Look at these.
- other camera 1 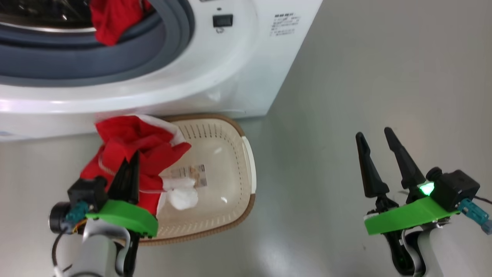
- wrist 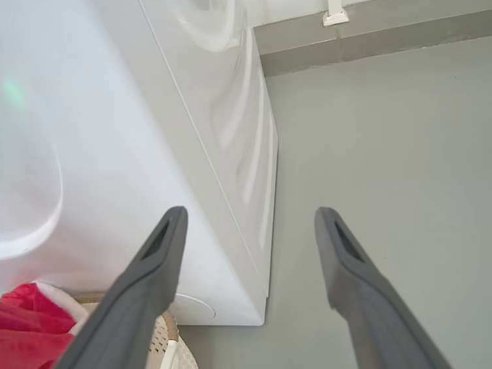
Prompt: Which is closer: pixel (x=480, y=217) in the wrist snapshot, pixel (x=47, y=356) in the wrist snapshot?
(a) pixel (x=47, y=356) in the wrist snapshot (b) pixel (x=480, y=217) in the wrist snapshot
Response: (a)

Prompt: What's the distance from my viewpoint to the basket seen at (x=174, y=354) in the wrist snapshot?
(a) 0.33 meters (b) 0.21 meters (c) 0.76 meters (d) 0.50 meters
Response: (a)

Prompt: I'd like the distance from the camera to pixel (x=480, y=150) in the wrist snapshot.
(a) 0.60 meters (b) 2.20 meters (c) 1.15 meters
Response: (a)

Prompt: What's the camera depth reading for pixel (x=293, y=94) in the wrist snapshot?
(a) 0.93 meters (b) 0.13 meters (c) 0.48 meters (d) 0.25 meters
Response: (a)

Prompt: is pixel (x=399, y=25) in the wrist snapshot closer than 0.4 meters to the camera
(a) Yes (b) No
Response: (b)

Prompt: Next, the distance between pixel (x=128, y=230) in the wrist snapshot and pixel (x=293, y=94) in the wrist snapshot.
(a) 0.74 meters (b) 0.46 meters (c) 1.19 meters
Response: (a)

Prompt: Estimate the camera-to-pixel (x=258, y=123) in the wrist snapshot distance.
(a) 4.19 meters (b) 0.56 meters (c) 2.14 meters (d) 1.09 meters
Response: (b)

